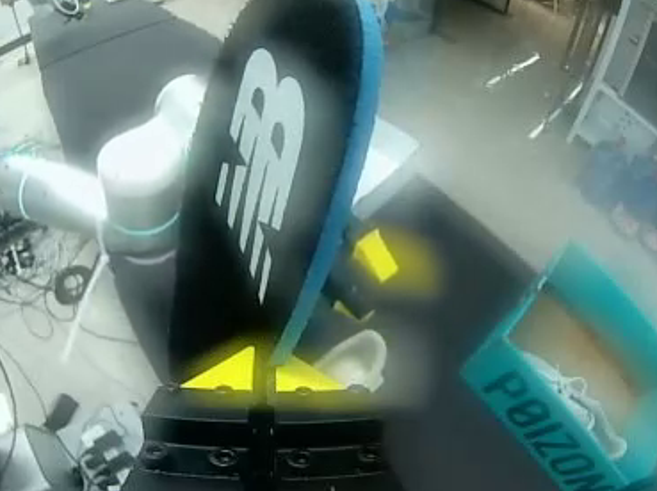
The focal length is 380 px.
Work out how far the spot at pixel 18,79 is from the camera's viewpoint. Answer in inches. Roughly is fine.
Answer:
The camera is 97 inches from the spot at pixel 18,79.
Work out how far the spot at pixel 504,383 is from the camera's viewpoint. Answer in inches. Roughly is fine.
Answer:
The camera is 20 inches from the spot at pixel 504,383.
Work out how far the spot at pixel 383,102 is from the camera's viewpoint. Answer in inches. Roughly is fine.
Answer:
The camera is 96 inches from the spot at pixel 383,102.
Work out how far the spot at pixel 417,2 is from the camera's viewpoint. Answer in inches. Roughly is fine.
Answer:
The camera is 121 inches from the spot at pixel 417,2.
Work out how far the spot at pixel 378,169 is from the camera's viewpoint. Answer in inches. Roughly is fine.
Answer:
The camera is 29 inches from the spot at pixel 378,169.
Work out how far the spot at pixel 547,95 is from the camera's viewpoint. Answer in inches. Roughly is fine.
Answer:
The camera is 112 inches from the spot at pixel 547,95.
